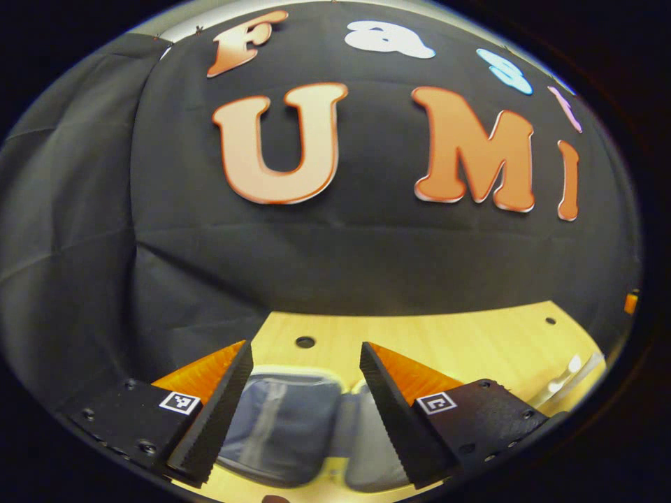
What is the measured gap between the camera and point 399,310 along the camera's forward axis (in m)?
0.649

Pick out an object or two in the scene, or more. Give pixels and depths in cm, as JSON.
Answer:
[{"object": "small suitcase", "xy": [286, 419], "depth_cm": 27.6}]

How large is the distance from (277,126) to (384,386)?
1.782ft

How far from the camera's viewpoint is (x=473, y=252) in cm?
51.3

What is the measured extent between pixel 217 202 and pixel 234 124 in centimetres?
23.6

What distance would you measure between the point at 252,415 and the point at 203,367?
325 mm

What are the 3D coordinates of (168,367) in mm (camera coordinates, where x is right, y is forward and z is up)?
(-584, 533, -484)

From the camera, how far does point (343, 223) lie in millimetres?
527

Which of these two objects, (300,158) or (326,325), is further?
(326,325)

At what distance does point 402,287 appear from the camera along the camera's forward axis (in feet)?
2.003

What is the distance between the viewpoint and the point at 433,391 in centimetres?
7.8

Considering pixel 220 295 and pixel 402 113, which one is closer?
pixel 402 113

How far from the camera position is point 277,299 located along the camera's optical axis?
0.668 meters

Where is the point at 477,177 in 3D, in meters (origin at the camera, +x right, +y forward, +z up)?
(0.351, 0.436, 0.202)

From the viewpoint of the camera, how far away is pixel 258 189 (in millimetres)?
490

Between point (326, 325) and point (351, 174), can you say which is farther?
point (326, 325)

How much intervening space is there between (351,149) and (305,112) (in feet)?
0.468

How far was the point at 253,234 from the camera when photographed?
0.554 m
